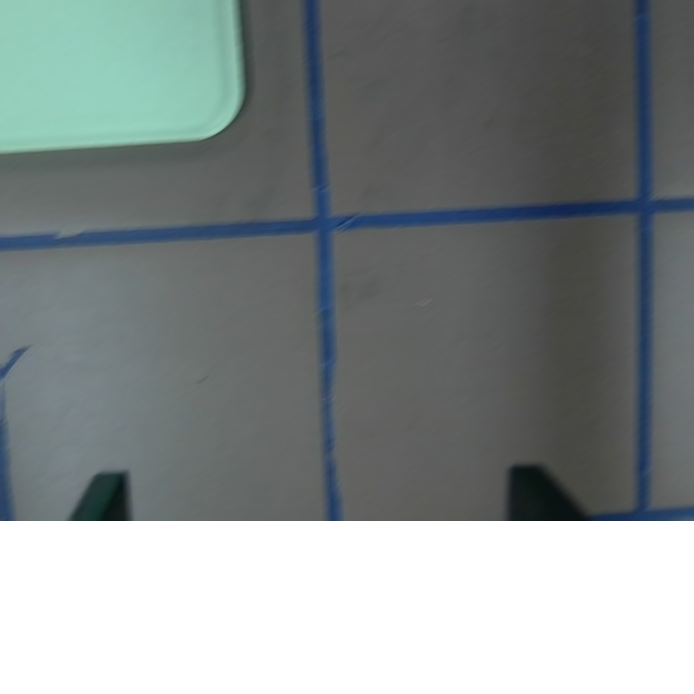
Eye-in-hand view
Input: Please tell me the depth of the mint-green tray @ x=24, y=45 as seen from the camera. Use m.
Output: 0.428 m
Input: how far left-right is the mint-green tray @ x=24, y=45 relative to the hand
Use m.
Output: 0.182 m left
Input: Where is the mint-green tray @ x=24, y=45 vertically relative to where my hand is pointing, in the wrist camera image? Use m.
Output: 0.177 m up
